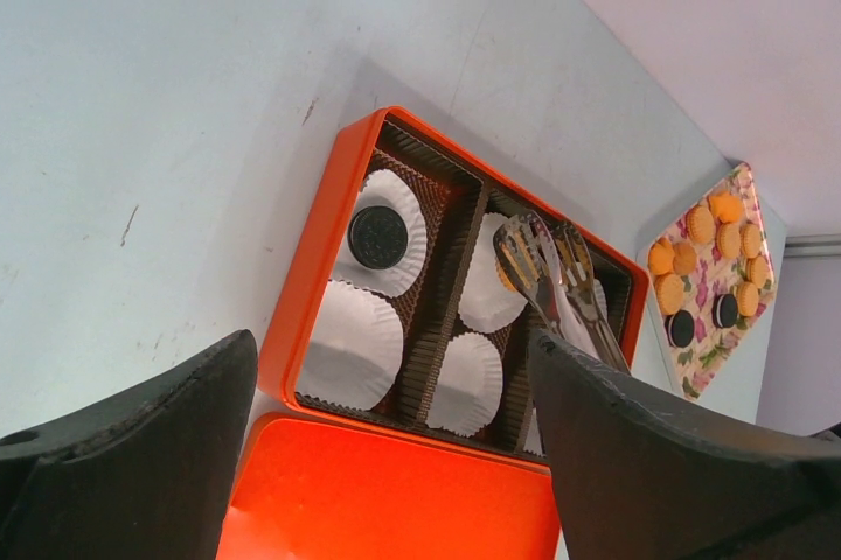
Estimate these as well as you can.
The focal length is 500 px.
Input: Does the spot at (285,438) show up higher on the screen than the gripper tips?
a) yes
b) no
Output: b) no
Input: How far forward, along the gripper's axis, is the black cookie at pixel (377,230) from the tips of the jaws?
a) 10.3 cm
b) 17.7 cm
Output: b) 17.7 cm
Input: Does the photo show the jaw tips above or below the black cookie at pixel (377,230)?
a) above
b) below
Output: b) below
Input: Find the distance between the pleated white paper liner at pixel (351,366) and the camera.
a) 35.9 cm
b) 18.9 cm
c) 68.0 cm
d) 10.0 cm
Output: a) 35.9 cm
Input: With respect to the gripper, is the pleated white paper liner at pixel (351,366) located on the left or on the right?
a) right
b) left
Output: b) left
